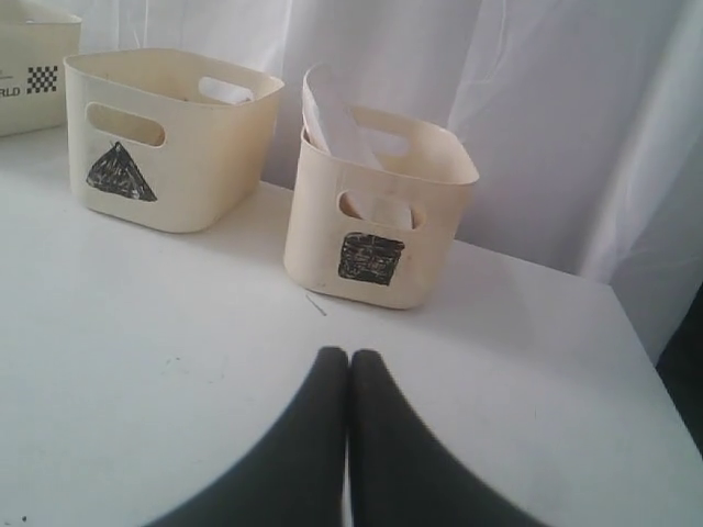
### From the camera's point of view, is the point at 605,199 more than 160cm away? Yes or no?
No

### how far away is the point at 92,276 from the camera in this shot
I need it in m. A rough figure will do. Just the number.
0.49

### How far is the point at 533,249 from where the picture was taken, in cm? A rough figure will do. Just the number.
82

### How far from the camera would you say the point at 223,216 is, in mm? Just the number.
663

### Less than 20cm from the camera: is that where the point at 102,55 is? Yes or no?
No

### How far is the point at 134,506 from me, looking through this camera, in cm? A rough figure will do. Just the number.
31

